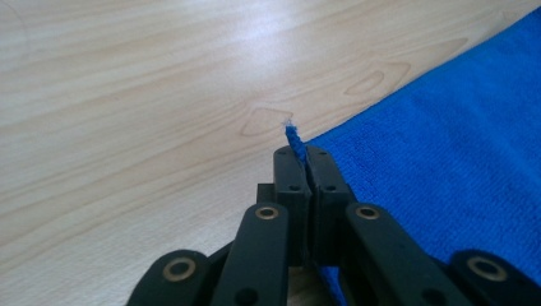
From where the camera stands, is the spot at pixel (x=268, y=35) or the spot at pixel (x=91, y=231) closer?
the spot at pixel (x=91, y=231)
the spot at pixel (x=412, y=35) or the spot at pixel (x=470, y=207) nearer to camera
the spot at pixel (x=470, y=207)
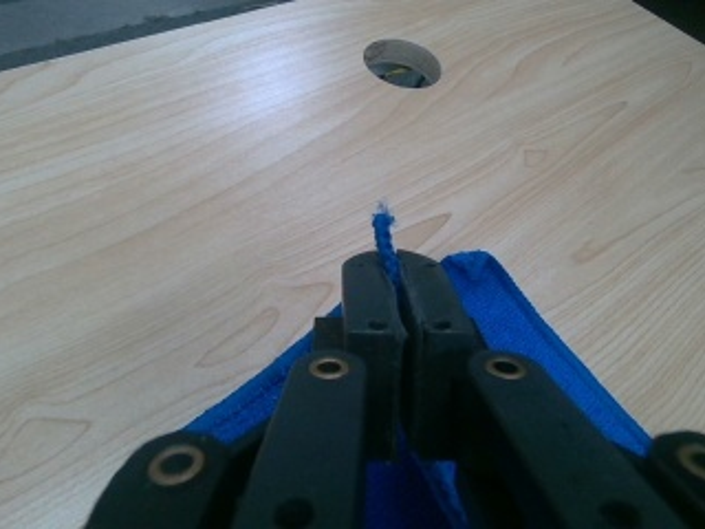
From where the camera stands, is the spot at pixel (x=675, y=497) or the spot at pixel (x=71, y=241) closer?
the spot at pixel (x=675, y=497)
the spot at pixel (x=210, y=241) or the spot at pixel (x=157, y=95) nearer to camera
the spot at pixel (x=210, y=241)
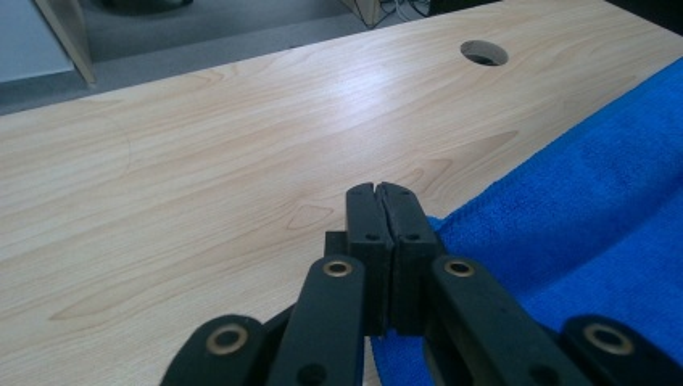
From where the camera stands, is the spot at pixel (x=103, y=69) or the spot at pixel (x=553, y=285) closer?
the spot at pixel (x=553, y=285)
the spot at pixel (x=282, y=238) or the spot at pixel (x=419, y=256) nearer to camera
the spot at pixel (x=419, y=256)
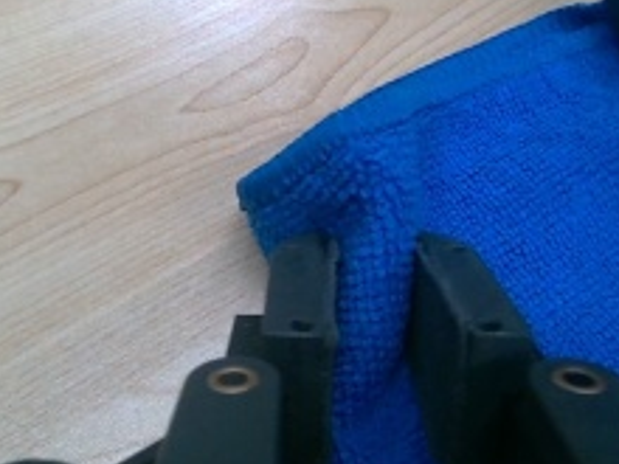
From where the camera stands, is the spot at pixel (x=485, y=395) or the spot at pixel (x=544, y=178) closer?
the spot at pixel (x=485, y=395)
the spot at pixel (x=564, y=125) or the spot at pixel (x=144, y=23) nearer to camera
the spot at pixel (x=564, y=125)
